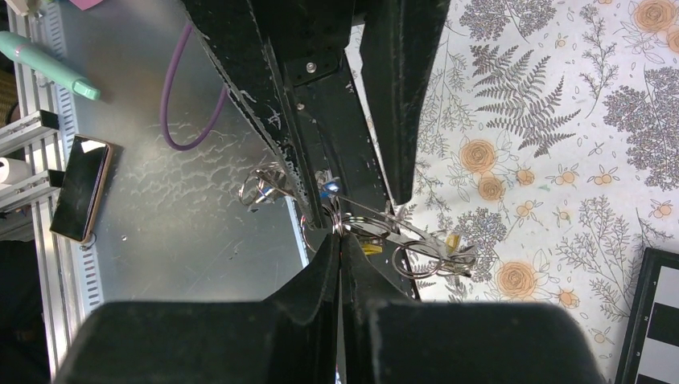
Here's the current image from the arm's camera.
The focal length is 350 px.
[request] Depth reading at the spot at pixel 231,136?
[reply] 502 millimeters
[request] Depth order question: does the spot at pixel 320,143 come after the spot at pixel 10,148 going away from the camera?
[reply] no
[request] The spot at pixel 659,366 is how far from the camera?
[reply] 326 millimeters
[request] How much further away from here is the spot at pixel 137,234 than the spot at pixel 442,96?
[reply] 102 millimeters
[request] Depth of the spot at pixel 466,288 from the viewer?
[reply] 399 millimeters
